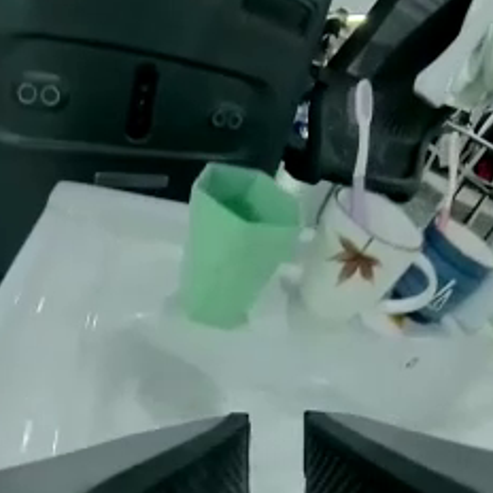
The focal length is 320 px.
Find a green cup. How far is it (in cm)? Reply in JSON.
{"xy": [241, 245], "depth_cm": 16.7}
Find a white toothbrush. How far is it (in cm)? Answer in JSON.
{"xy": [362, 132], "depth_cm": 24.1}
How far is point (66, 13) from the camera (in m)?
0.239
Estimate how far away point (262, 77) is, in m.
0.407
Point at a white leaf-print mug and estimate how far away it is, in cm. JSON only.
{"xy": [355, 249], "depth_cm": 21.3}
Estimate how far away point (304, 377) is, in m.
0.250
